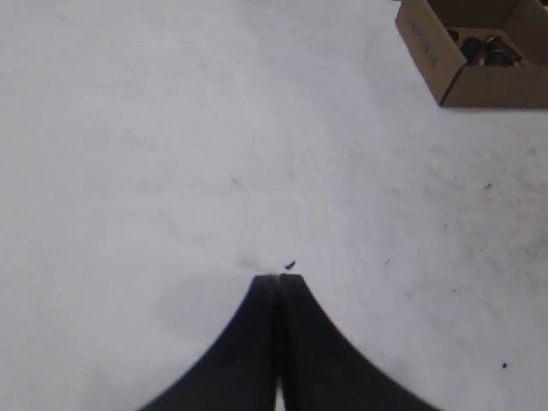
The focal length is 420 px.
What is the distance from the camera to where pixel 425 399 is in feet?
0.784

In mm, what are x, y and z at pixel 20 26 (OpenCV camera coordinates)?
(-251, -159, 421)

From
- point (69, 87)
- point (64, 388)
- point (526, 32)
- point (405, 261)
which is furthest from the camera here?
point (526, 32)

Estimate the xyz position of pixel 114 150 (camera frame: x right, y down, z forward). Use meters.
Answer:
(-0.125, -0.029, 0.331)

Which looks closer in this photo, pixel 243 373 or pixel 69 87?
pixel 243 373

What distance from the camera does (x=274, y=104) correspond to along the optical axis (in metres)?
0.394

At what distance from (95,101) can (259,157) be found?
0.150 metres

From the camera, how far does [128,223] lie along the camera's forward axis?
0.946 ft

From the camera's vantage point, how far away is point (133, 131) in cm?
34.6

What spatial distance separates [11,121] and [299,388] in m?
0.352

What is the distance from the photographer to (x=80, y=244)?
274 mm

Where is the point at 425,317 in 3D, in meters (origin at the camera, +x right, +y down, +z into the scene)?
(0.096, 0.083, 0.271)

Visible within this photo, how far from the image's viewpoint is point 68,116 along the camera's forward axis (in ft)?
1.141

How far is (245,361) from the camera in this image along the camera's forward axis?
75 millimetres

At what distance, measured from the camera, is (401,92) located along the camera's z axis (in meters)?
0.432

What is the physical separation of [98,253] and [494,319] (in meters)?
0.258

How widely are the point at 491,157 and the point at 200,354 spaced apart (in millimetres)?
298

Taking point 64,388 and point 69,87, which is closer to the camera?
point 64,388

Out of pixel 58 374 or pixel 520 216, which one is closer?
pixel 58 374

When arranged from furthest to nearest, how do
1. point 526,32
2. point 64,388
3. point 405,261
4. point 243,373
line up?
point 526,32
point 405,261
point 64,388
point 243,373

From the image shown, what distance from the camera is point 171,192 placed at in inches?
12.22

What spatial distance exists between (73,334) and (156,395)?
0.058 m

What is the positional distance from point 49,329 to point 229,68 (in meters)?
0.282
